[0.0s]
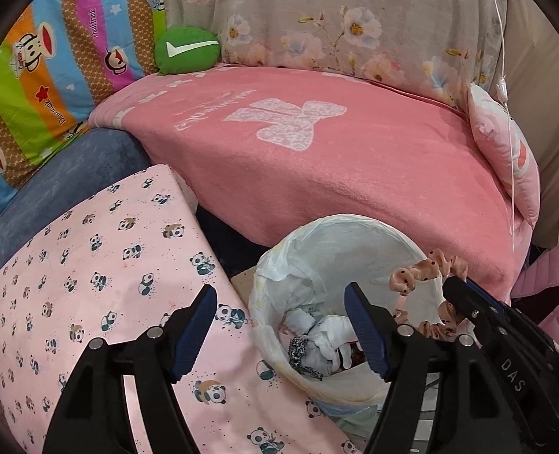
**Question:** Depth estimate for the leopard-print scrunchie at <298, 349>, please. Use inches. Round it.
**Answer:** 14 inches

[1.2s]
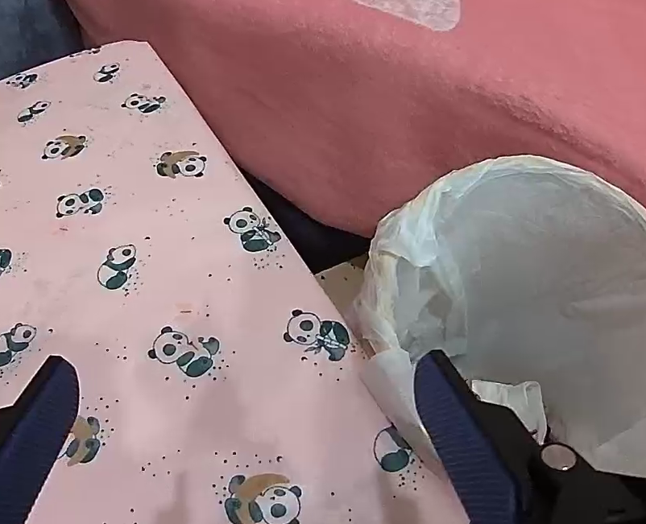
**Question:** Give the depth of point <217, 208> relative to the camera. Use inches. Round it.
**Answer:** 12 inches

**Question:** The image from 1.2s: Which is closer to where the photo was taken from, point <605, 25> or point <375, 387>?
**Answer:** Point <375, 387>

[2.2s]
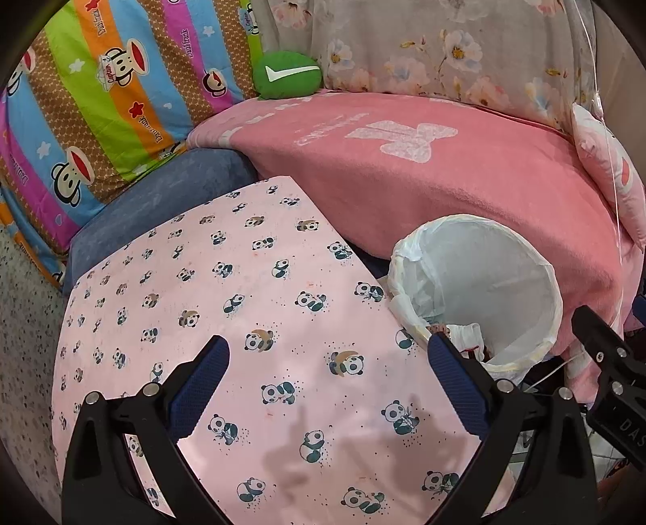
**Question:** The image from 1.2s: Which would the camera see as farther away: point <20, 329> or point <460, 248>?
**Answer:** Point <460, 248>

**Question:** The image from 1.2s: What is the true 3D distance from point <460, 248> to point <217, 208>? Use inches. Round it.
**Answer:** 7 inches

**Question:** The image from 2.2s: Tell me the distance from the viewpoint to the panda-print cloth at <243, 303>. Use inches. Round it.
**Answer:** 12 inches

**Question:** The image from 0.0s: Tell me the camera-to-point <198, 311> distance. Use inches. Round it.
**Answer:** 4 inches

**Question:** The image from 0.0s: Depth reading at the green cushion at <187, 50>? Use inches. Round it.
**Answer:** 31 inches

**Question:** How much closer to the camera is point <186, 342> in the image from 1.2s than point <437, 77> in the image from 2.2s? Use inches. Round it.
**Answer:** 18 inches

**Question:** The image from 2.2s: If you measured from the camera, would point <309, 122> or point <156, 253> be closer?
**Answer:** Point <156, 253>

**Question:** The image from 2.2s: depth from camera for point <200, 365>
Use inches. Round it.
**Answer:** 3 inches

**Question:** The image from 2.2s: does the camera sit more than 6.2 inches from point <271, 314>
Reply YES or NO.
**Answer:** YES

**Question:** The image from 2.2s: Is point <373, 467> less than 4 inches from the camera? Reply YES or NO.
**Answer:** NO

